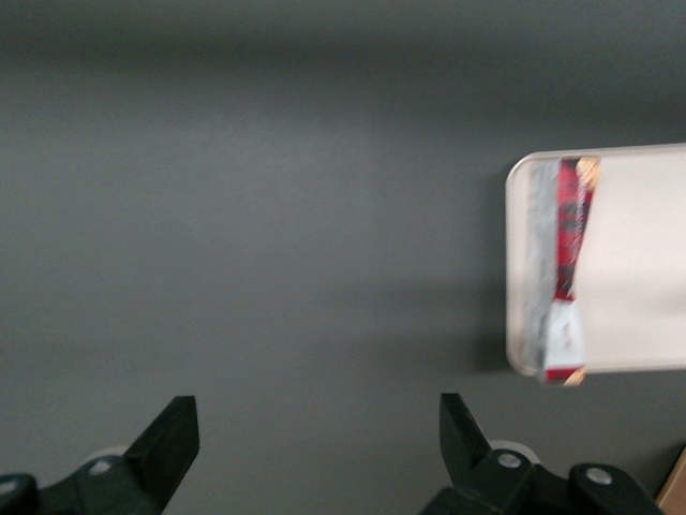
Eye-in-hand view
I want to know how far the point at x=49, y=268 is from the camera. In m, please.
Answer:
The camera sees the point at x=49, y=268 at a depth of 0.507 m.
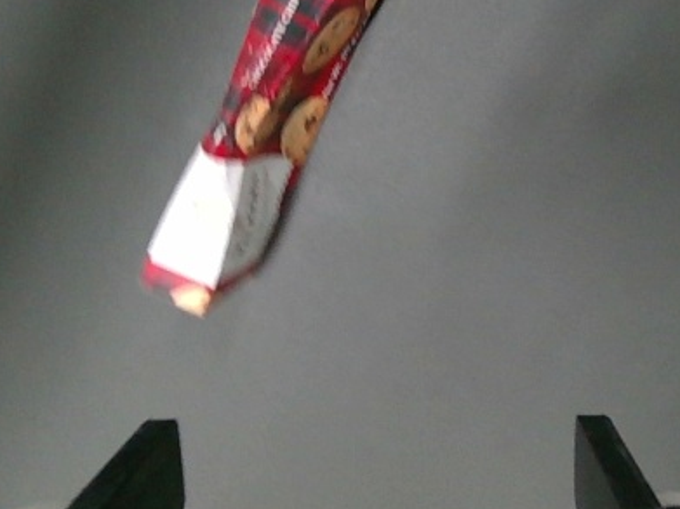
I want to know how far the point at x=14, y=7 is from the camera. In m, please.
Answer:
The camera sees the point at x=14, y=7 at a depth of 0.451 m.
